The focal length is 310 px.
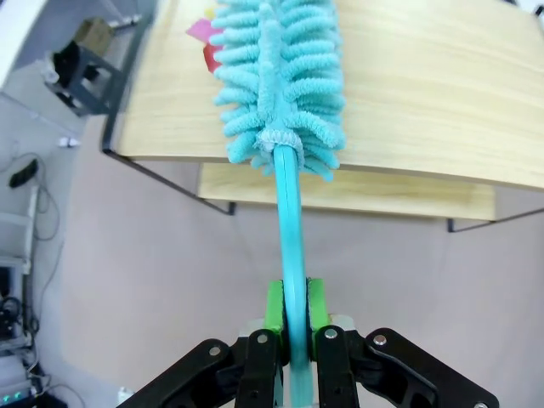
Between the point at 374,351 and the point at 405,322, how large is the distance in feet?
1.51

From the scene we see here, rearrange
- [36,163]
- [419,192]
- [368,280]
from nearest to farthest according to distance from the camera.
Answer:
[419,192], [368,280], [36,163]

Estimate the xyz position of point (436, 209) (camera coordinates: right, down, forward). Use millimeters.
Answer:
(200, 0, 351)

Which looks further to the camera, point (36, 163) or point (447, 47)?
point (36, 163)

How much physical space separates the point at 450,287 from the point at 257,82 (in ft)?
1.68

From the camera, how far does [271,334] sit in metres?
0.10

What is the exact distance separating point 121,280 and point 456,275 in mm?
640

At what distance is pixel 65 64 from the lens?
1272mm

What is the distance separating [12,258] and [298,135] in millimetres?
2146

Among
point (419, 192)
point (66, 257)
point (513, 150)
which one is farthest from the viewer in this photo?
point (66, 257)

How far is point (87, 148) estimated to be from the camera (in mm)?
620

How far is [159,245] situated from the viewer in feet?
1.84

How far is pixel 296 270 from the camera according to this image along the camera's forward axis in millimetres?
123

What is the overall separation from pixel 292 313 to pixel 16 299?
2167mm

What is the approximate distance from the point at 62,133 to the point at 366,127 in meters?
2.18

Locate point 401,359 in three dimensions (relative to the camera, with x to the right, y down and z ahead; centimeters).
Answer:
(4.1, 4.9, 8.6)

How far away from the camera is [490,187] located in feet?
1.13

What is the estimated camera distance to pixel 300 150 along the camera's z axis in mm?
136

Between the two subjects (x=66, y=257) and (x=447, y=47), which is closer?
(x=447, y=47)

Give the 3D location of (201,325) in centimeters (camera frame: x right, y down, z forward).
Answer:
(-13.7, 21.1, 52.8)

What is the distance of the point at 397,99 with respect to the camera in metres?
0.19

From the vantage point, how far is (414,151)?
0.610 ft

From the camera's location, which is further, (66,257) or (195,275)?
(66,257)
